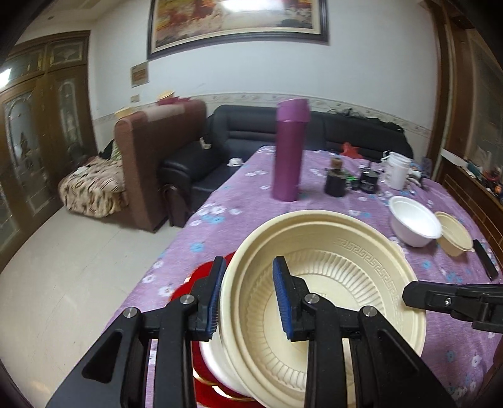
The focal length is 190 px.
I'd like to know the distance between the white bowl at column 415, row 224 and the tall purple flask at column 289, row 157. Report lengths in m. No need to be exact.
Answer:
Around 0.35 metres.
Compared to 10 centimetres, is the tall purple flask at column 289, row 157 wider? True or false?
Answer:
False.
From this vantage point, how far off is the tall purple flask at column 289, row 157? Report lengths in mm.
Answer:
Around 384 millimetres.
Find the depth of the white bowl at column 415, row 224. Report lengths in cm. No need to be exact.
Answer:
Around 34 centimetres.
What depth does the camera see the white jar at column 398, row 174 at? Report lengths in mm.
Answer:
Around 483 millimetres.
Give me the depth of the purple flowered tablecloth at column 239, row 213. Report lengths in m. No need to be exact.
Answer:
Around 0.38 metres.
